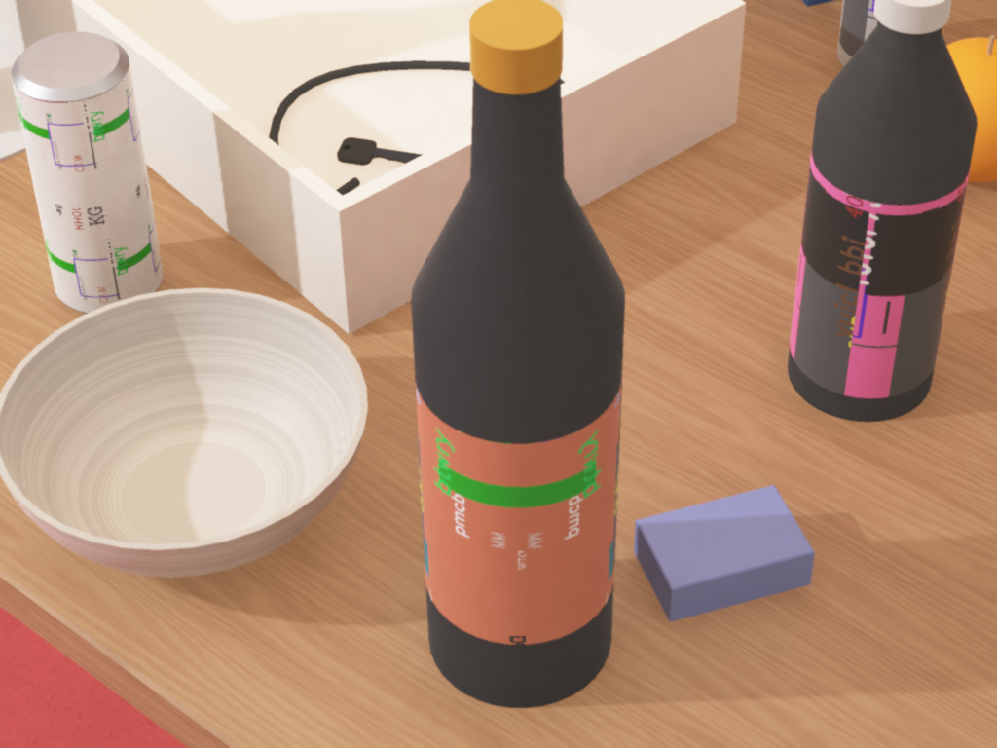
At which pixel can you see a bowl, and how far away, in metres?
(182, 430), 0.958 metres

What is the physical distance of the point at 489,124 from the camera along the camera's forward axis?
68.2 centimetres

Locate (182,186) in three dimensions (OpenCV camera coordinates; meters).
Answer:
(-0.163, -0.096, 1.085)

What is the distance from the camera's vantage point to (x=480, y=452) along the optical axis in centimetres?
75.1

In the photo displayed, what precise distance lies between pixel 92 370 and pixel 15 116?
0.817ft

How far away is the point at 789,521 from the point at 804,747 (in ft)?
0.340

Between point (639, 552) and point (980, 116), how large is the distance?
1.010 feet

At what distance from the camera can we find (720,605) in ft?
2.892

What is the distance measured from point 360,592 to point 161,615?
8.4 cm

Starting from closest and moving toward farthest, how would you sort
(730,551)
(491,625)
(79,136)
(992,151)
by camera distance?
(491,625), (730,551), (79,136), (992,151)

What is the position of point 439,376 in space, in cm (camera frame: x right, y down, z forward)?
(-2.1, 0.1, 73.9)

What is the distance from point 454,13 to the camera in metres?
1.204

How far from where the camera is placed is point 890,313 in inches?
36.19

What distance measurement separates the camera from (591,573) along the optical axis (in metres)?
0.809

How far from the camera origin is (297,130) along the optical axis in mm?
1124

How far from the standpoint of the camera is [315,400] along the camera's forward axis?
943mm

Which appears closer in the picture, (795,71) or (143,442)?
(143,442)

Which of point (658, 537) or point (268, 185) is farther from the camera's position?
point (268, 185)
